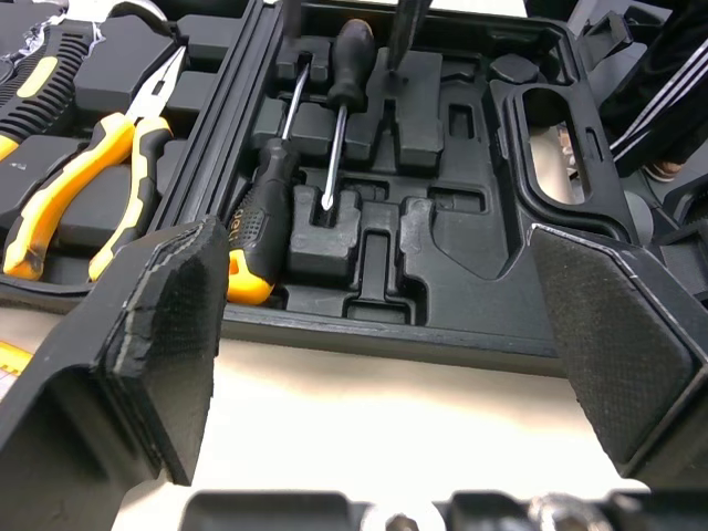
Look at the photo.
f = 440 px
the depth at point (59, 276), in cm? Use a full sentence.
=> Relative to the camera, point (59, 276) sits at a depth of 18.3cm.
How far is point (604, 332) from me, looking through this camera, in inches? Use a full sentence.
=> Looking through the camera, point (604, 332) is about 2.9in away.
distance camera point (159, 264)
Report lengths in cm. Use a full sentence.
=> Looking through the camera, point (159, 264) is about 6.7cm away.
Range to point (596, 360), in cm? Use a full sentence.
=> The estimated depth of point (596, 360) from the camera is 7.6cm.
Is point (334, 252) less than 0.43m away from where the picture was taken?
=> yep
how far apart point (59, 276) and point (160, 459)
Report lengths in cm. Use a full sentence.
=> Between point (59, 276) and point (160, 459), the distance is 15.4cm.
